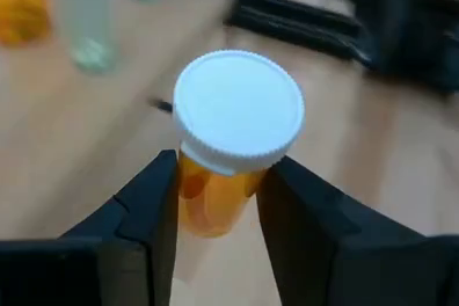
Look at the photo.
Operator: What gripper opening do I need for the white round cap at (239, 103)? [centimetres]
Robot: About 2.6 centimetres across.
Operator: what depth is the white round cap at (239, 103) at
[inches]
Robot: Estimated at 3.0 inches.
